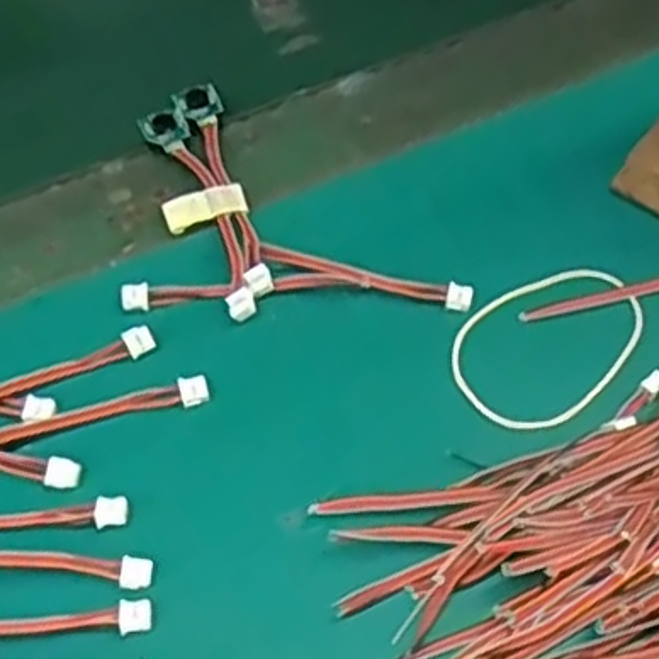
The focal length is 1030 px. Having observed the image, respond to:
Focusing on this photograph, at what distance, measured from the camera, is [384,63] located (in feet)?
1.288

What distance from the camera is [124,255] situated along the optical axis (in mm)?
341

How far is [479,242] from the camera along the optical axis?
0.348 metres

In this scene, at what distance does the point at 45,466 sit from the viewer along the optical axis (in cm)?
29.6

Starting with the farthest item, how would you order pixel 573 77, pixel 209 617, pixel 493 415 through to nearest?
pixel 573 77, pixel 493 415, pixel 209 617

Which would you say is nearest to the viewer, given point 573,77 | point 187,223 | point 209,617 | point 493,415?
point 209,617

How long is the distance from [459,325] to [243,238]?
7.5cm

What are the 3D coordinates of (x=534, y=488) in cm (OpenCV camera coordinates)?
(5.6, 4.4, 27.8)

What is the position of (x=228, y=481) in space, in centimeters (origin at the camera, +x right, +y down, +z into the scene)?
(-2.9, 4.3, 29.5)

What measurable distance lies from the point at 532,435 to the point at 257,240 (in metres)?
0.110

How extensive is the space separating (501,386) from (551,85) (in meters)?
0.135

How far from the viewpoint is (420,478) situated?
0.293 m

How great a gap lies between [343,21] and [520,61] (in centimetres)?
7.2

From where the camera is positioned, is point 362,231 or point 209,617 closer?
point 209,617

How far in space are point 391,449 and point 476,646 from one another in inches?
2.56

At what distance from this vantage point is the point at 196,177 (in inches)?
13.93

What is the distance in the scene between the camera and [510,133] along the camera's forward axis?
1.224 ft

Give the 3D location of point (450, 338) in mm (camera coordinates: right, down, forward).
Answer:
(38, 3, 319)

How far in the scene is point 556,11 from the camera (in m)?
0.411

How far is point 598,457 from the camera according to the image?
0.917 ft

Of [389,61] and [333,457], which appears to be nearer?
[333,457]

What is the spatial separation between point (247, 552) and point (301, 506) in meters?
0.020

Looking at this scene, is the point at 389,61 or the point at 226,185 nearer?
the point at 226,185
